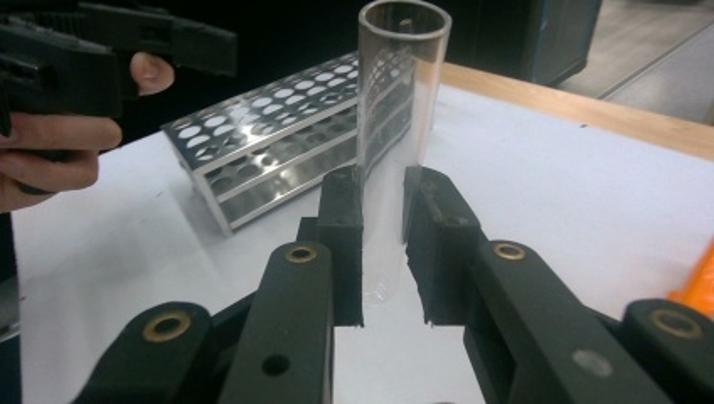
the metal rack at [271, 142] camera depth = 29.8cm.
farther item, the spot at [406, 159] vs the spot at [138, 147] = The spot at [138, 147].
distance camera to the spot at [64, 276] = 30.6cm.
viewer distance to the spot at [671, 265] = 23.6cm.
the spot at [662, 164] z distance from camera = 31.0cm.
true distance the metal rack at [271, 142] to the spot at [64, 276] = 21.0cm.
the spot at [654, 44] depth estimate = 212.2cm.
